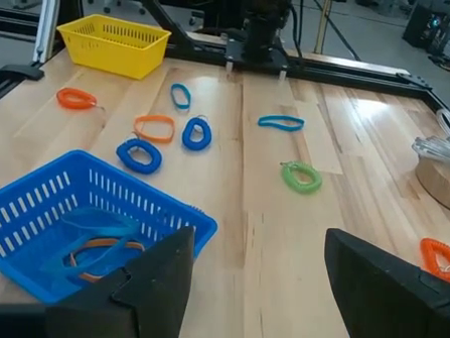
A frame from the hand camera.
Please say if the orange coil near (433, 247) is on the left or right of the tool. right
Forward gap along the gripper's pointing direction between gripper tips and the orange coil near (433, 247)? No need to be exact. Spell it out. eight inches
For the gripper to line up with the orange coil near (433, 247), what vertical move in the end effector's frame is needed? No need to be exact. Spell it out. down by five inches
